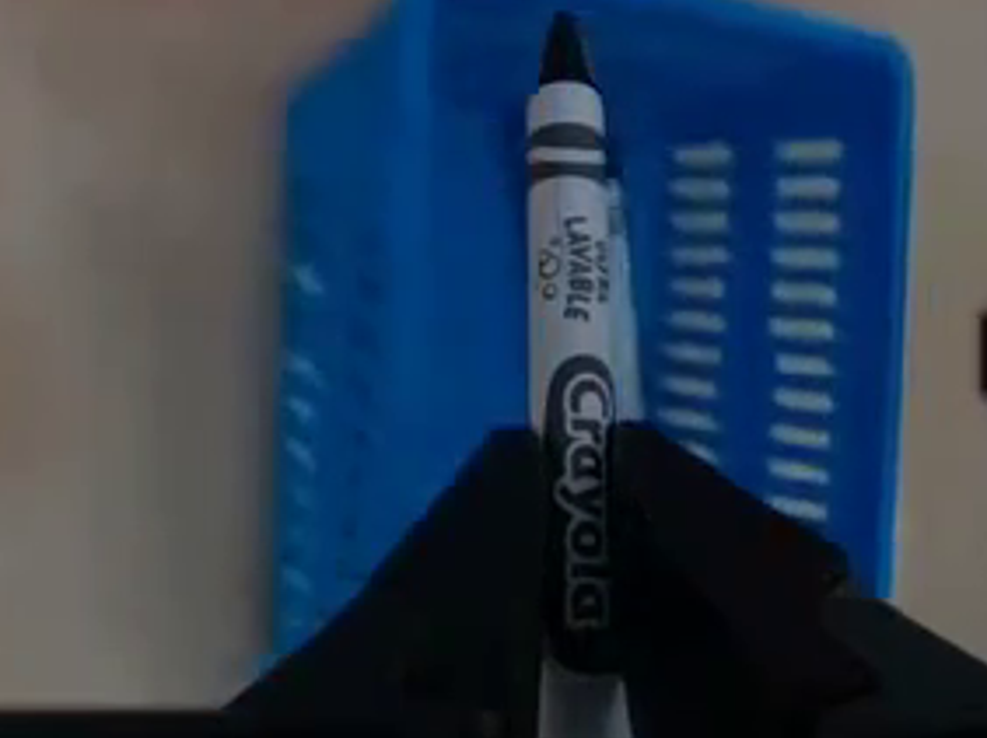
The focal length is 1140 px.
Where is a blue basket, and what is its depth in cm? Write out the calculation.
Location: (757, 96)
Endpoints: (290, 285), (902, 305)
Apparent size = sqrt((902 - 290)^2 + (305 - 285)^2) = 612 px
Actual size: about 11.4 cm
Distance from the camera = focal length * actual size / apparent size = 1140 * 11.4 / 612 = 21.2 cm
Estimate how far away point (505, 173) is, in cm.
23.0
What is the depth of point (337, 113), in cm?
17.9
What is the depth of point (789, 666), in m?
0.06
